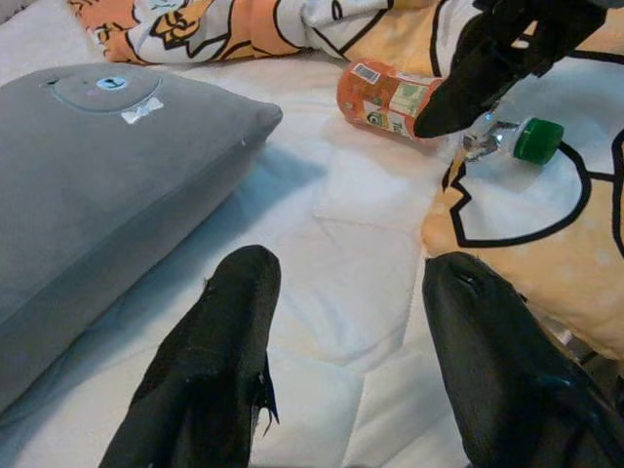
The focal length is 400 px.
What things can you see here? I can see a grey cushion with a face on it, a clear bottle with an orange label and a green cap, a patterned blanket and a white quilted sheet, along with black gripper parts.
The green cap at x=538, y=141 vs pixel x=377, y=19, which is nearer the lens? Use a full sentence. Of the green cap at x=538, y=141 and pixel x=377, y=19, the shallower in depth is the green cap at x=538, y=141.
what depth is pixel x=412, y=236 at
Measure in centimetres. Tell me briefly. In camera coordinates, pixel x=412, y=236 has a depth of 31.7 centimetres.
Let me know the depth of pixel x=328, y=156. Measure in centimetres. Tell me briefly. The camera is separated from pixel x=328, y=156 by 38.1 centimetres.
How much is the distance from pixel x=412, y=236 to pixel x=328, y=156, in centimetres? Tell me briefly. The 3D distance between pixel x=412, y=236 and pixel x=328, y=156 comes to 11.9 centimetres.
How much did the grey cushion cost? The photo can't show what the cushion cost.
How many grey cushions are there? Just one.
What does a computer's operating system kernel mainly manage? Hardware and system resources
